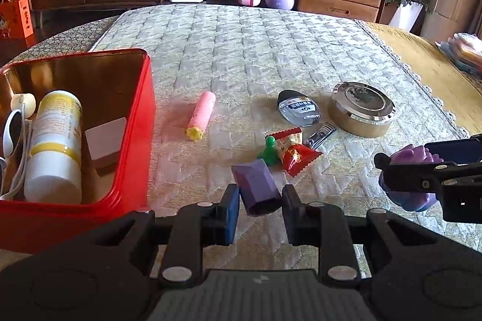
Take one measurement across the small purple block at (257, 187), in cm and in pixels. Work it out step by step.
Physical size ≈ 3.1 cm
Endpoints: (248, 162), (267, 214)
Apparent size = √((267 - 248)² + (214 - 162)²) = 55 px
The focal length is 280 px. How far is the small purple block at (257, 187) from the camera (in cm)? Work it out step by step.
Distance from the camera = focal length × physical size / apparent size = 280 × 3.1 / 55 = 15.8 cm
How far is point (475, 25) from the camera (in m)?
1.292
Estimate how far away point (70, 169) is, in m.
0.158
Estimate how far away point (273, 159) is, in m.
0.239
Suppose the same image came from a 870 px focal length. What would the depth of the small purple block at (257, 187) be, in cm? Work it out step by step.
Distance from the camera = focal length × physical size / apparent size = 870 × 3.1 / 55 = 49.0 cm
